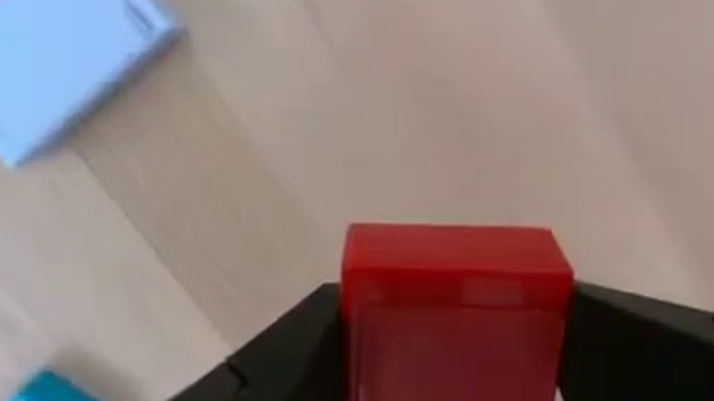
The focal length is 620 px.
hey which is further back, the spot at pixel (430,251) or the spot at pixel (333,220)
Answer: The spot at pixel (333,220)
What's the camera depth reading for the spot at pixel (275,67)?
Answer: Around 18.4 centimeters
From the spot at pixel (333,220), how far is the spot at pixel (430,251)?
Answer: Around 10.0 centimeters
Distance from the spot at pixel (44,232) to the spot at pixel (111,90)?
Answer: Around 5.4 centimeters
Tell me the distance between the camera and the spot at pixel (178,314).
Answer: Around 20.5 centimeters
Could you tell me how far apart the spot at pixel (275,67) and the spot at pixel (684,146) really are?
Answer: Around 12.5 centimeters
